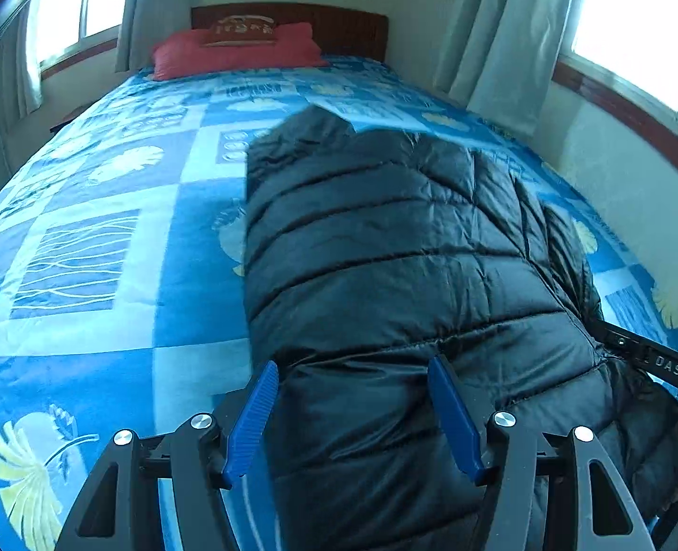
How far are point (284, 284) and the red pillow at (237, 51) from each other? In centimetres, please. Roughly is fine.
131
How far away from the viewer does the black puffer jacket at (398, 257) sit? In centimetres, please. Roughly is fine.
14
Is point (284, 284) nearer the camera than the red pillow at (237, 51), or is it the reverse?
point (284, 284)
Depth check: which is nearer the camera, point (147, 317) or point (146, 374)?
point (146, 374)
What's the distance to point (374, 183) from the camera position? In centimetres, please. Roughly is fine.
18
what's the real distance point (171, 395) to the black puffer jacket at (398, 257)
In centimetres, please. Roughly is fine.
16
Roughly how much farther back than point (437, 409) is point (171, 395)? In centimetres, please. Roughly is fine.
6
